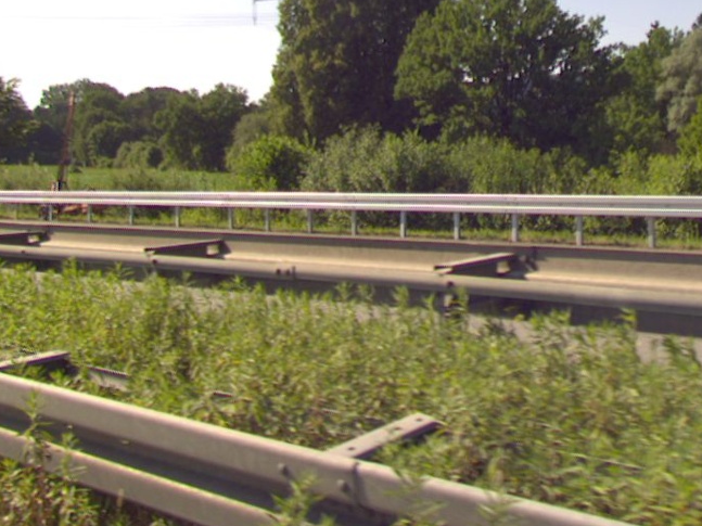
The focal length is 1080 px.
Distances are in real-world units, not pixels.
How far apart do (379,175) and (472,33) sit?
5724 centimetres

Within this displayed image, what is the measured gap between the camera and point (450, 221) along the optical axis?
22540mm

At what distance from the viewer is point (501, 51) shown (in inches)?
2892

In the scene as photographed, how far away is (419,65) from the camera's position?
77428 millimetres

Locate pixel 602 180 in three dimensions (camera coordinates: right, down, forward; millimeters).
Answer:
(4766, -1517, 20030)

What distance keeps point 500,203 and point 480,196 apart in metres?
3.68

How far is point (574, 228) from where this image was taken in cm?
1735

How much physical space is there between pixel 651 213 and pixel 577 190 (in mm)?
3984

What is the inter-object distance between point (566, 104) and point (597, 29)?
322 inches

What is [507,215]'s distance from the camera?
18379 millimetres

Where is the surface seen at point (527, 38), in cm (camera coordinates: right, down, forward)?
(1236, -1525, 7363)

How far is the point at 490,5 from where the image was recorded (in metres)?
77.3

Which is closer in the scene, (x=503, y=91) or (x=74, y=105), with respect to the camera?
(x=74, y=105)

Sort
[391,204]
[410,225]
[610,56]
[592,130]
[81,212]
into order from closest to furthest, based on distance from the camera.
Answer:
1. [391,204]
2. [410,225]
3. [81,212]
4. [592,130]
5. [610,56]

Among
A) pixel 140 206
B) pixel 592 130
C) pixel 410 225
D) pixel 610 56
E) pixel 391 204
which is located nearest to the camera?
pixel 391 204

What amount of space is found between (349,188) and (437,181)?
2.20 m

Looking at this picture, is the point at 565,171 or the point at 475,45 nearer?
the point at 565,171

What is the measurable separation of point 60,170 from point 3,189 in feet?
21.8

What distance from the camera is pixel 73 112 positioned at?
3194 cm

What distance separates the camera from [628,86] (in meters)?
75.4

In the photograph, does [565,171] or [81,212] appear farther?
[81,212]

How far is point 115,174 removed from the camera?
32.4m

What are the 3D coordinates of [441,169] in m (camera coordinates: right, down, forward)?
(2.02, -2.02, 23.76)
